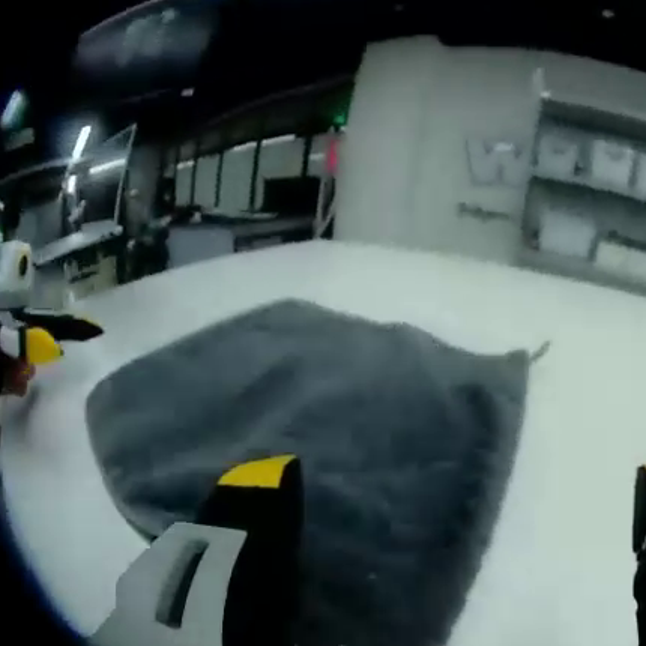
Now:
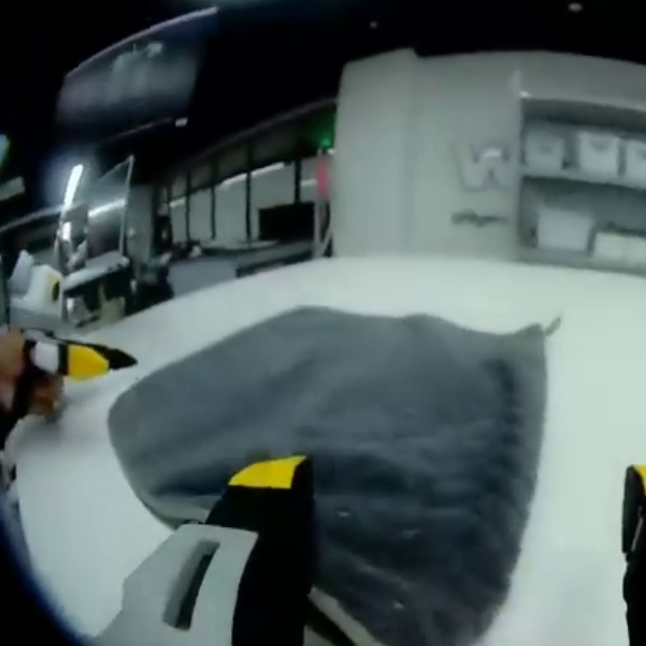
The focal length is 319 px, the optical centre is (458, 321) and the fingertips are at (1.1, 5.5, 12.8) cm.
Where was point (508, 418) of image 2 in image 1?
[475, 457]
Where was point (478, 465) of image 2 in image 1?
[436, 510]
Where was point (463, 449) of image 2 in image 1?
[423, 490]
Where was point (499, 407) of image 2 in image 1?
[467, 444]
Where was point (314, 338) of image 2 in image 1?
[296, 340]
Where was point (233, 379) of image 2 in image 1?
[211, 378]
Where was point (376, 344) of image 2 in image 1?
[355, 355]
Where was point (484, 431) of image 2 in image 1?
[447, 471]
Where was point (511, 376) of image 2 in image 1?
[487, 407]
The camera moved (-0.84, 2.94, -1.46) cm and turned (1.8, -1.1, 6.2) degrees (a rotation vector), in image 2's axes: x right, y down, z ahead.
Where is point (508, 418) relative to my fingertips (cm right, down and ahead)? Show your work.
Same point in image 1: (475, 457)
Lens distortion: too large to triangulate
Depth by eye ≈ 20.3 cm
Right of the camera ≈ 3.3 cm
Down from the camera ≈ 6.4 cm
Offset = (right, down, depth) − fingertips = (3.3, 6.4, 20.3) − (1.1, 5.5, 12.8) = (2.2, 0.9, 7.5) cm
Would the fingertips close on that exact spot? no
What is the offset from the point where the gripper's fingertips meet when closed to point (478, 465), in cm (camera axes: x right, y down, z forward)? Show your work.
Same point in image 1: (436, 510)
Lens distortion: too large to triangulate
Depth by eye ≈ 16.1 cm
Right of the camera ≈ 1.1 cm
Down from the camera ≈ 7.8 cm
Offset = (right, down, depth) − fingertips = (1.1, 7.8, 16.1) − (1.1, 5.5, 12.8) = (0.0, 2.3, 3.3) cm
Would the fingertips close on that exact spot? no
